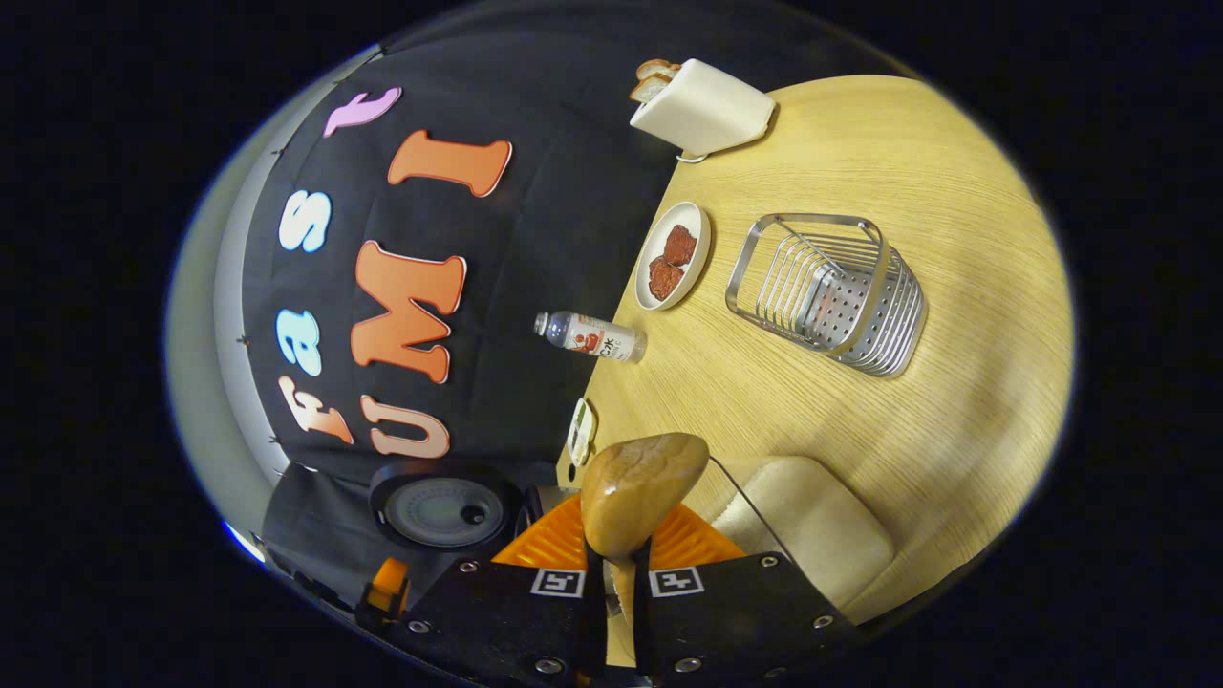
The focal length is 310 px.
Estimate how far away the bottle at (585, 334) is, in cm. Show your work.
Real size: about 18.7 cm
Edge pixels: (535, 323), (644, 348)
Size in the image = sqrt((644 - 535)^2 + (348 - 323)^2) = 112 px
Depth = focal length * real size / size in the image = 310 * 18.7 / 112 = 51.8 cm
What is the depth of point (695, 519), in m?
0.102
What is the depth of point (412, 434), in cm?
75.1
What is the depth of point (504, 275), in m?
0.637
